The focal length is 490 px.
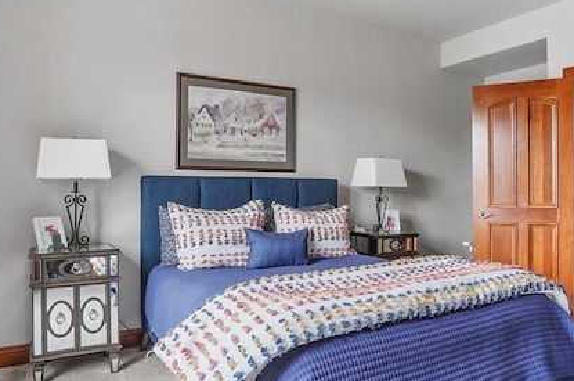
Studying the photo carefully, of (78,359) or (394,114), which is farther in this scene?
(394,114)

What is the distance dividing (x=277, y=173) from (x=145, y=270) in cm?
128

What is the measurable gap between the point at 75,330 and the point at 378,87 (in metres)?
3.23

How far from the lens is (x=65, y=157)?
9.80 feet

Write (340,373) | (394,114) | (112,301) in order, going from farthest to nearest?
1. (394,114)
2. (112,301)
3. (340,373)

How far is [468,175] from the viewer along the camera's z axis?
5291 millimetres

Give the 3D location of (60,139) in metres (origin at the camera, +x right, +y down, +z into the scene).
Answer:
(-1.34, -0.31, 3.05)

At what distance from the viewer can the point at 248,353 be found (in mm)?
1573

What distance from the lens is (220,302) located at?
6.49ft

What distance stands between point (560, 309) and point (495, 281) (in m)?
0.41

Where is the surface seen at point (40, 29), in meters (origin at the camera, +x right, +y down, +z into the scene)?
(-1.56, -1.03, 3.29)

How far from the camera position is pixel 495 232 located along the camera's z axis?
4.16 m

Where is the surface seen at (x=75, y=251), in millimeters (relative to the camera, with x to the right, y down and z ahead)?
(-1229, 357, 2983)

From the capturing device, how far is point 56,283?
2.93m

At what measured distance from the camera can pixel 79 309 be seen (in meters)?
3.03

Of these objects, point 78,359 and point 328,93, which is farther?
point 328,93

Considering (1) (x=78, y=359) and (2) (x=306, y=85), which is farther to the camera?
(2) (x=306, y=85)

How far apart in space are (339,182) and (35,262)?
96.7 inches

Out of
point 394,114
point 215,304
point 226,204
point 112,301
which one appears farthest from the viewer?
point 394,114

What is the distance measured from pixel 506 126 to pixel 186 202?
277 cm

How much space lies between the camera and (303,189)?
404 centimetres

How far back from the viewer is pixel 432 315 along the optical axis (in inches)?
73.0

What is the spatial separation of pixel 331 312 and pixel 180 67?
2.57 meters
